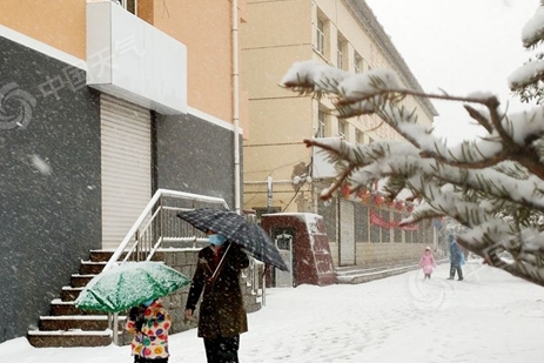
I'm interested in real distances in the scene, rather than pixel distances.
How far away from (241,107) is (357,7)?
1621 centimetres

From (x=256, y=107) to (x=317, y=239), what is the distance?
5981 mm

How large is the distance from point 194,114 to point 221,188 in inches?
87.9

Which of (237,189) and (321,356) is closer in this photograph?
(321,356)

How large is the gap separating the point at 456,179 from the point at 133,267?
14.4 feet

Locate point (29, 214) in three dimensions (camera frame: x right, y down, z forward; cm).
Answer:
(-351, 48, 1012)

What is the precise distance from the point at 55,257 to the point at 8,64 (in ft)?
9.69

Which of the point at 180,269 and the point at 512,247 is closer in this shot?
the point at 512,247

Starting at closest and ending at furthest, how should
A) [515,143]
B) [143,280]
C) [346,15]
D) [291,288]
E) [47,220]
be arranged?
[515,143]
[143,280]
[47,220]
[291,288]
[346,15]

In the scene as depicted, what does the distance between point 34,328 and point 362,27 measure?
26.9m

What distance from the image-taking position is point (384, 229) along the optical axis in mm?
37492

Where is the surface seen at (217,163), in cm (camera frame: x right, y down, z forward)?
(-128, -42, 1646)

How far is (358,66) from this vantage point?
33.3 metres

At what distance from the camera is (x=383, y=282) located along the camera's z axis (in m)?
24.4

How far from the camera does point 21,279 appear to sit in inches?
388

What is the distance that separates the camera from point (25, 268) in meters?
9.95

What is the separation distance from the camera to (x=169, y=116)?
1427 cm

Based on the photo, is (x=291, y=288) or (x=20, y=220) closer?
(x=20, y=220)

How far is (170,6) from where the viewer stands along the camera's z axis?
46.9 ft

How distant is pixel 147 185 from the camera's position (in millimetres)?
13650

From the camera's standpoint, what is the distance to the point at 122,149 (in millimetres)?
12775

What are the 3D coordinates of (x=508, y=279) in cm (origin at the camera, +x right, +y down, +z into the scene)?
(895, 370, 2622)

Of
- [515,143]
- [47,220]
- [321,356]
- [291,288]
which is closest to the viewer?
[515,143]
